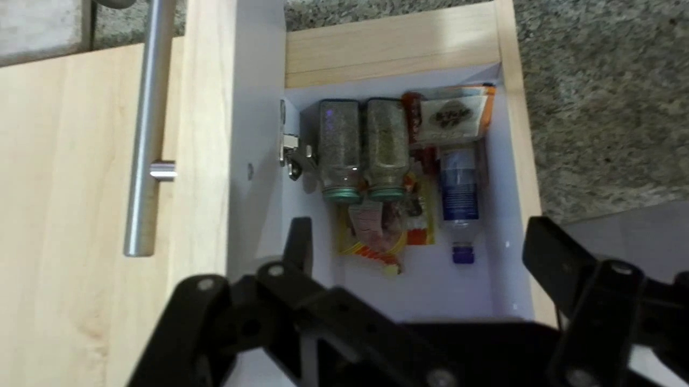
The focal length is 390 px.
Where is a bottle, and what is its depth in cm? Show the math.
Location: (460, 214)
Edges: (441, 205), (478, 202)
Span in the image = sqrt((478 - 441)^2 + (205 - 202)^2) = 37 px
Actual span: about 5.1 cm
Distance from the camera = focal length * actual span / span in the image = 390 * 5.1 / 37 = 53.8 cm
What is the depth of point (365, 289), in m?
0.623
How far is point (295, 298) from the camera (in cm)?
10.1
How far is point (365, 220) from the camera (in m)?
0.567
